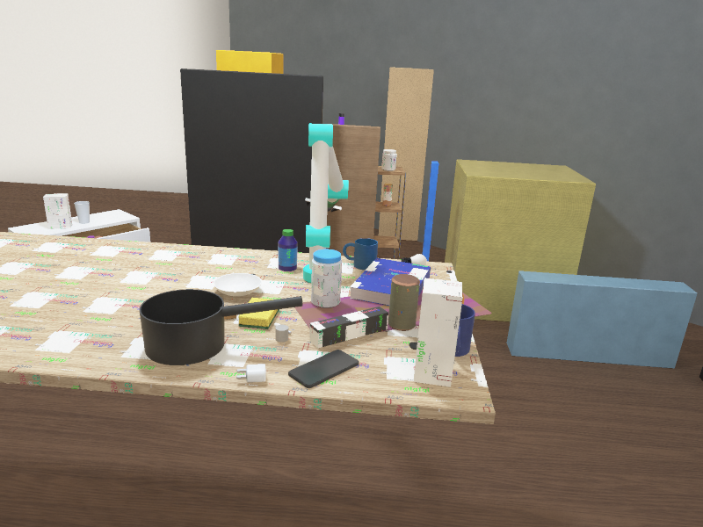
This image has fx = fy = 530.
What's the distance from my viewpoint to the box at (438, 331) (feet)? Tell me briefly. About 3.3ft.
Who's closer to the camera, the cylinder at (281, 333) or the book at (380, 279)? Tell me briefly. That's the cylinder.
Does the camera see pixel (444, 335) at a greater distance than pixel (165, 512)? Nope.
